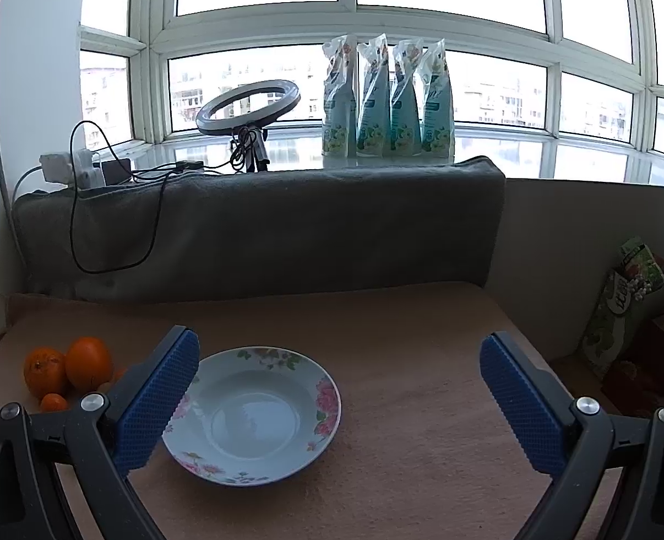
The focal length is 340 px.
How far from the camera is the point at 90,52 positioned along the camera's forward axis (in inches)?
25.12

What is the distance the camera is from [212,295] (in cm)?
47.3

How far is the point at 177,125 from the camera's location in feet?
3.589

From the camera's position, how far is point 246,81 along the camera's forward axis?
41.17 inches

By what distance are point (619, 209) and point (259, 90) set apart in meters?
0.878

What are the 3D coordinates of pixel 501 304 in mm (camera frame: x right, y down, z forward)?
(308, 70, 562)

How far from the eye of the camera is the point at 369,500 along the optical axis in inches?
9.37

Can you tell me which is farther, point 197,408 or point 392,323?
point 392,323

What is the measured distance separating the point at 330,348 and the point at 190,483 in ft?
0.772

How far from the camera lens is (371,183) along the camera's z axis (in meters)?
0.433

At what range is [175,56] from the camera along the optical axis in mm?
942

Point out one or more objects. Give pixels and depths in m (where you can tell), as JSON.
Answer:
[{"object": "flowered plate", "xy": [278, 471], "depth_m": 0.245}, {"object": "grey blanket", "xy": [278, 229], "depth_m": 0.442}, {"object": "ring light", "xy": [249, 105]}]

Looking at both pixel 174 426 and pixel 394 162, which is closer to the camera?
pixel 174 426

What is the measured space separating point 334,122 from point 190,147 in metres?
0.695

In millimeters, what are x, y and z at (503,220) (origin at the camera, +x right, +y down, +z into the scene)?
(267, -73, 476)

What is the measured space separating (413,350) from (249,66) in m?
1.091

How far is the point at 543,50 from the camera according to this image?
962 millimetres
